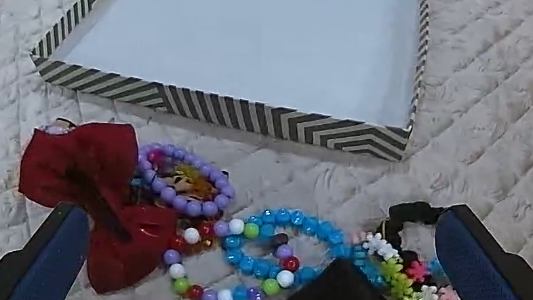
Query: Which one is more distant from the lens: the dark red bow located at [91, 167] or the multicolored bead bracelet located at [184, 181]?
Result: multicolored bead bracelet
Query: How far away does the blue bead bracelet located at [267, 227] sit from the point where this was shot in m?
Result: 0.238
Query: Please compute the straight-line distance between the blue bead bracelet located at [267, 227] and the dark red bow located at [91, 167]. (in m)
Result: 0.108
